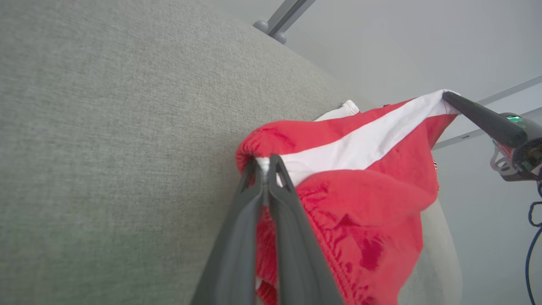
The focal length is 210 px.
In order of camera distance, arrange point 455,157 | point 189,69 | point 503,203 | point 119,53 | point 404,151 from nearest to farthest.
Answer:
1. point 119,53
2. point 189,69
3. point 404,151
4. point 503,203
5. point 455,157

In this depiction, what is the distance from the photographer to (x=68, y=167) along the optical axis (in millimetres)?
97

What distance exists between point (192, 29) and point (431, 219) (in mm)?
499

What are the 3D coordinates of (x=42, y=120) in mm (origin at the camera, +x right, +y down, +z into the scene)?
(-114, -12, 98)

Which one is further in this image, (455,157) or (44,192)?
(455,157)

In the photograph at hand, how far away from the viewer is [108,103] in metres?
0.120

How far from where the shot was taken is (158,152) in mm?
126

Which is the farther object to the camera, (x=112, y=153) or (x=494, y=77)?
(x=494, y=77)

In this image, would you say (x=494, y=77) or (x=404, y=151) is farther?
(x=494, y=77)

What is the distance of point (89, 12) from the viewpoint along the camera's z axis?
137 millimetres

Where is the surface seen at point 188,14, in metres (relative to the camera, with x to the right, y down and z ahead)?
(-0.081, -0.127, 0.201)

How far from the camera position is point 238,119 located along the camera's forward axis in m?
0.178

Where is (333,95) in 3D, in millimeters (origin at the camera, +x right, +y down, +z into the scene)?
(96, -76, 323)

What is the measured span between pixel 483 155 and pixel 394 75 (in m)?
0.653

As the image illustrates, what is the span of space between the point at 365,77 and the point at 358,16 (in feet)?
0.929

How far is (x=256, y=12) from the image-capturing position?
0.526 meters

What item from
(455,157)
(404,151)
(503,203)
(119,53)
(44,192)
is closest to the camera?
(44,192)

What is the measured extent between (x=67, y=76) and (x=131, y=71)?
0.034 m

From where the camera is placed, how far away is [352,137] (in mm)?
211

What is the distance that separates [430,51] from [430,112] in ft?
2.178

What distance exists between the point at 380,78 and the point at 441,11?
0.280 m

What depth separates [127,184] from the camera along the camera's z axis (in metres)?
0.110

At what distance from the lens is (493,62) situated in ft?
2.612
